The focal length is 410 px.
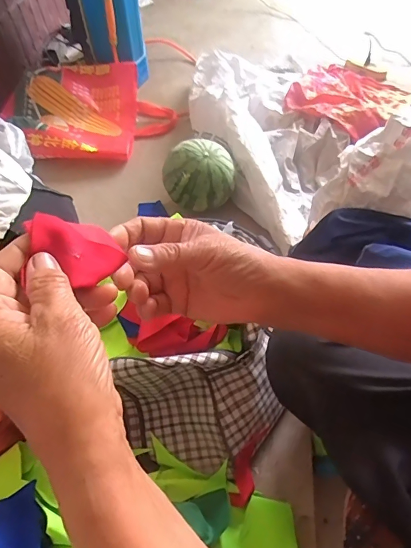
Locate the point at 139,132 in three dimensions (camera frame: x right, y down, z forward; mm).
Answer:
(-195, -416, 1213)

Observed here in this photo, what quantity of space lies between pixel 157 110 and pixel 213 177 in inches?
18.16

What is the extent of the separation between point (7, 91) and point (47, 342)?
52.83 inches

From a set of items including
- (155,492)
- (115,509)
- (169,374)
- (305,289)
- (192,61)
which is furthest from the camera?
(192,61)

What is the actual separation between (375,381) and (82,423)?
1.183 feet

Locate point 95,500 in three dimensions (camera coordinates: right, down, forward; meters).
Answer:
(-0.047, 0.097, 0.176)

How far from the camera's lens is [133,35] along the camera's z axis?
4.175ft

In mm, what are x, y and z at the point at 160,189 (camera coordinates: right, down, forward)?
(-116, -219, 1061)

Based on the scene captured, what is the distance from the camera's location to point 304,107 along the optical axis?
3.732ft

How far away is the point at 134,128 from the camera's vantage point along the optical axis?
123.1cm

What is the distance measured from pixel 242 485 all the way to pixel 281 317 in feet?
1.433

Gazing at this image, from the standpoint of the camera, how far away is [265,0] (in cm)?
176.4

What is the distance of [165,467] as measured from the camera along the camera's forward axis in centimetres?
65.9

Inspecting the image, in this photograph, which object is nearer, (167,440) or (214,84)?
(167,440)

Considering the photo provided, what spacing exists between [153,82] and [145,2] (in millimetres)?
643

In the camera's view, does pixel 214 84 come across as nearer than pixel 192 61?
Yes

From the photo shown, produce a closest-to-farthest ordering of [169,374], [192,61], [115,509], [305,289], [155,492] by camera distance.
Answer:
[115,509], [155,492], [305,289], [169,374], [192,61]

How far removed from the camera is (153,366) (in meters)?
0.570

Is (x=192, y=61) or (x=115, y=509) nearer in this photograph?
(x=115, y=509)

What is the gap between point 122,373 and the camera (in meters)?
0.577

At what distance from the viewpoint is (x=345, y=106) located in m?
1.101

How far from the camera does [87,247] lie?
0.842 ft

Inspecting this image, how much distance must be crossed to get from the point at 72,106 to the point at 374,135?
885 mm
